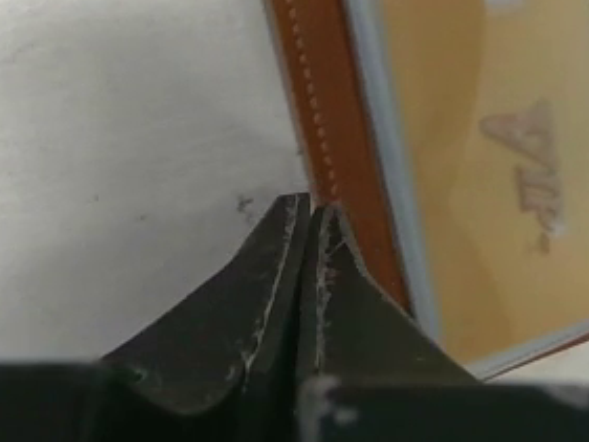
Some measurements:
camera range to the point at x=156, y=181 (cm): 16
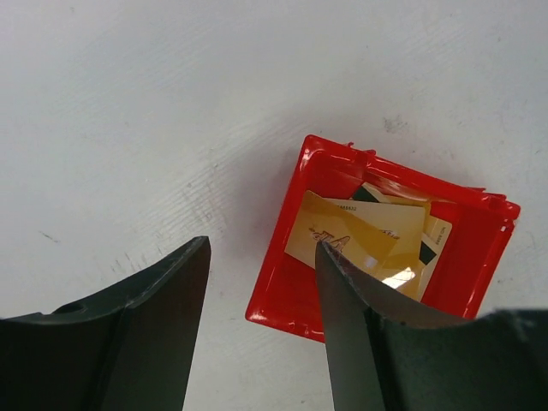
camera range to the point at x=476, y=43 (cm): 27
